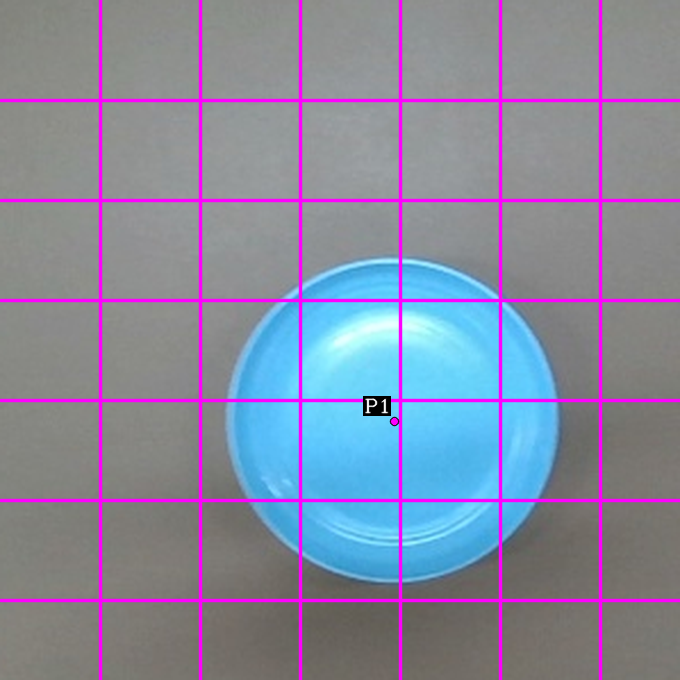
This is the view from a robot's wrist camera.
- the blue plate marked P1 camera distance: 55.0 centimeters.
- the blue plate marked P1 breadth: 19.9 centimeters.
